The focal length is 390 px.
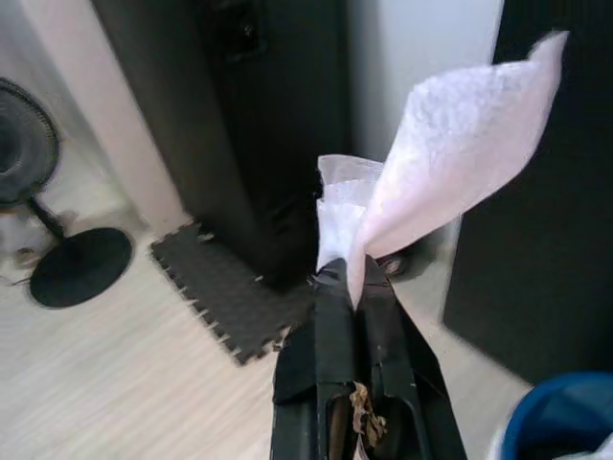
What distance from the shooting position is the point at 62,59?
85.0cm

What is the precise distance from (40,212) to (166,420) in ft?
2.123

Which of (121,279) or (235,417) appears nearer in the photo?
(235,417)

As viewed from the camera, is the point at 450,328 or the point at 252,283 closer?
the point at 450,328

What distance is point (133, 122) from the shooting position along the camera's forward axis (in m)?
0.995

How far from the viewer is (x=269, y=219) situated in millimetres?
872

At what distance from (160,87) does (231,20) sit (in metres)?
0.315

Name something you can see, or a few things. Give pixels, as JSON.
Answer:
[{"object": "crumpled white tissue", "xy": [421, 181]}]

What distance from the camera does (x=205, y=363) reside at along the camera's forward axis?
0.924 m

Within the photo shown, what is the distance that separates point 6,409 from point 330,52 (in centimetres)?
109.3

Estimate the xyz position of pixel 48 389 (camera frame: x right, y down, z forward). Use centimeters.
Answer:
(-62.4, 38.8, 92.1)

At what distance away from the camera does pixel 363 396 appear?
2.43 inches

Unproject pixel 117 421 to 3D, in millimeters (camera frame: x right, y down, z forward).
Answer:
(-425, 430, 854)

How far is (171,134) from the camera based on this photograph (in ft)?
2.967

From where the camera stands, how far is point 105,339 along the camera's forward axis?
996 millimetres

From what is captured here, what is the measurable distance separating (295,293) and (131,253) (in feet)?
1.861

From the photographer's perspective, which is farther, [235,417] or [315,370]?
[235,417]

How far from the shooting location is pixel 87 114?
0.930 metres
